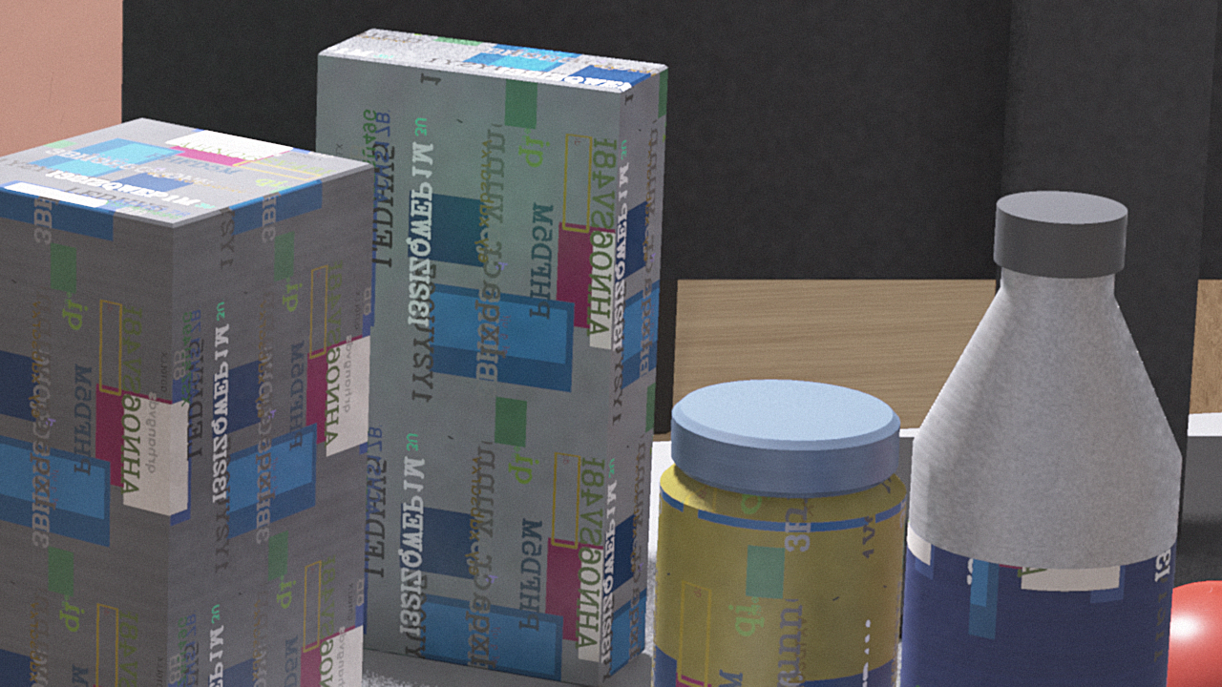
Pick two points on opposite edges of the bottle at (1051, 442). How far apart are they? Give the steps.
Physical span: about 6.1 cm
Edges: (916, 435), (1178, 450)
Span in the image = sqrt((1178 - 916)^2 + (450 - 435)^2) = 262 px
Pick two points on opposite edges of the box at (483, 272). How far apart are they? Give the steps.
Physical span: about 17.4 cm
Edges: (468, 666), (493, 43)
Span in the image = sqrt((493 - 468)^2 + (666 - 43)^2) = 624 px
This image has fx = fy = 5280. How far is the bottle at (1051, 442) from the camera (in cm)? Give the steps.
Depth = focal length * physical span / span in the image = 5280 * 6.1 / 262 = 122.9 cm
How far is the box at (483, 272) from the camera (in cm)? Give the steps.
Depth = focal length * physical span / span in the image = 5280 * 17.4 / 624 = 147.2 cm
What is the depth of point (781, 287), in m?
4.92
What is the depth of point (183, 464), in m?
1.18
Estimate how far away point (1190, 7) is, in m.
1.52
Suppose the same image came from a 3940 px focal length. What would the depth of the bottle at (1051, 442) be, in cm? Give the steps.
Depth = focal length * physical span / span in the image = 3940 * 6.1 / 262 = 91.7 cm
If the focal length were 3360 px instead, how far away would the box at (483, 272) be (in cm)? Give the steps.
Depth = focal length * physical span / span in the image = 3360 * 17.4 / 624 = 93.7 cm
